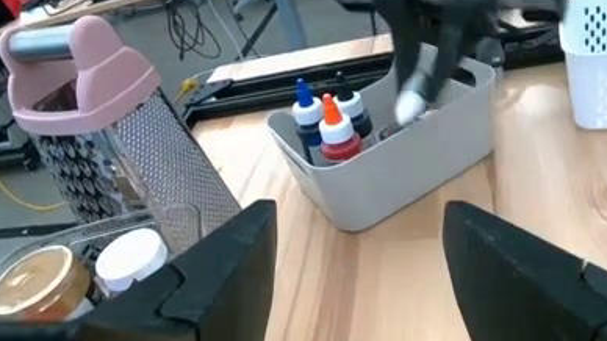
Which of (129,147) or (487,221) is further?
(129,147)

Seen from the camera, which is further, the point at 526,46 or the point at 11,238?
the point at 11,238

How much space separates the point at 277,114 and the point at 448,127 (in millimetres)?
168

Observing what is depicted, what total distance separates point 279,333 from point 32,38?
29.1 centimetres

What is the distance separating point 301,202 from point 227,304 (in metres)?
0.442

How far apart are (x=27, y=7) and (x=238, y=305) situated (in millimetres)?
2704

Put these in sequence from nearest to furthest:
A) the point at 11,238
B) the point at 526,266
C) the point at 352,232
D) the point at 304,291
the point at 526,266
the point at 304,291
the point at 352,232
the point at 11,238

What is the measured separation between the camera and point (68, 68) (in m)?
0.417

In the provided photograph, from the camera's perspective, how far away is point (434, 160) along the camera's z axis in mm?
433

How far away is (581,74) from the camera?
441mm

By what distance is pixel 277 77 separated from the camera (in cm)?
73.3

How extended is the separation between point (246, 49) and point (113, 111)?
283.0 cm

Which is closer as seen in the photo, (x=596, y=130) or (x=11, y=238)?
(x=596, y=130)

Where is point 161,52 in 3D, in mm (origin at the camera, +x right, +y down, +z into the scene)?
(-944, -791, 3364)

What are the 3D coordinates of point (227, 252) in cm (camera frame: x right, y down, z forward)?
(-1.2, 1.3, 8.0)

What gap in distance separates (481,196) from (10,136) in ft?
9.680

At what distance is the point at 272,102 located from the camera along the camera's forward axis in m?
0.695

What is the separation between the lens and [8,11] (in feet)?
7.678

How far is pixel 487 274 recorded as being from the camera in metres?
0.085

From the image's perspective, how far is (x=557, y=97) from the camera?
0.525m

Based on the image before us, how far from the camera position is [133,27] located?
12.670 feet

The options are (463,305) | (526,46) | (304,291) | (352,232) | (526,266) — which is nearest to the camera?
(526,266)

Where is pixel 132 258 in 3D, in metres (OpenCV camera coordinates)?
(-0.111, 0.057, 0.335)
